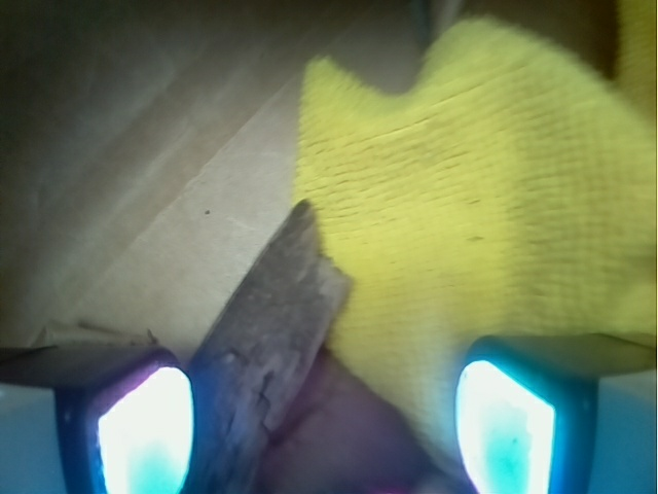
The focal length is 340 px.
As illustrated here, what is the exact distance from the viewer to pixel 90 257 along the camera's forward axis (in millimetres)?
102

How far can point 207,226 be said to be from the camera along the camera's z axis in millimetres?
107

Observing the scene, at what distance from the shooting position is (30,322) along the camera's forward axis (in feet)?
0.318

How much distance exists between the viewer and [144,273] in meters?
0.103

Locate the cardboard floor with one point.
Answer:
[176, 195]

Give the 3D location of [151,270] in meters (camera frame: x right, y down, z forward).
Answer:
(-0.050, 0.006, 0.103)

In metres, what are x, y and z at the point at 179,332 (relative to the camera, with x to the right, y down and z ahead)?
(-0.040, 0.024, 0.100)

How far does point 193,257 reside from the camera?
0.105 metres

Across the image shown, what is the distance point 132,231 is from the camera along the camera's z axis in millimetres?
105

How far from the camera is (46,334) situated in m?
0.098

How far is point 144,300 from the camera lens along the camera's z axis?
10.2cm
